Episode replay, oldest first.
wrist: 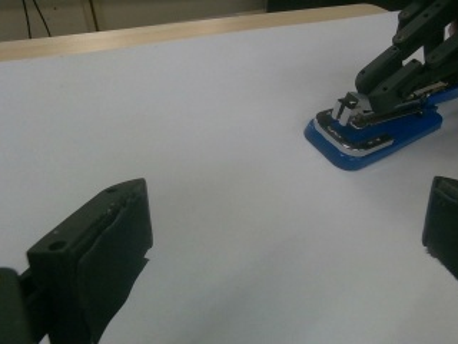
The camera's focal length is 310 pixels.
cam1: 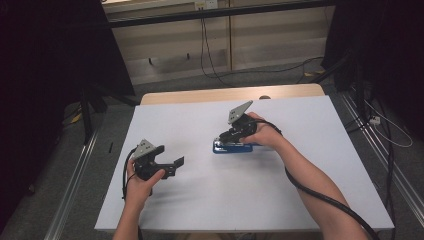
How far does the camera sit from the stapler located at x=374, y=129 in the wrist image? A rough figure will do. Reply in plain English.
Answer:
In camera coordinates, the stapler located at x=374, y=129 in the wrist image has a depth of 9 inches.
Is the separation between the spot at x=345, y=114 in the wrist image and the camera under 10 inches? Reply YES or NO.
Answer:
YES
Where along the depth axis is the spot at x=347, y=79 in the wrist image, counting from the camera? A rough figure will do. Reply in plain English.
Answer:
From the lens, the spot at x=347, y=79 in the wrist image is about 13 inches away.
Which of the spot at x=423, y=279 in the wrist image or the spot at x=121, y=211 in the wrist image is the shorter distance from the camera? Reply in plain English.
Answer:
Of the two, the spot at x=423, y=279 in the wrist image and the spot at x=121, y=211 in the wrist image, the one nearest the camera is the spot at x=121, y=211 in the wrist image.
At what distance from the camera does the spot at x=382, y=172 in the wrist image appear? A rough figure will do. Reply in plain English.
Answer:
The depth of the spot at x=382, y=172 in the wrist image is 9 inches.
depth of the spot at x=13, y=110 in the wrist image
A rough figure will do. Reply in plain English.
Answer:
Measured from the camera, the spot at x=13, y=110 in the wrist image is 10 inches away.
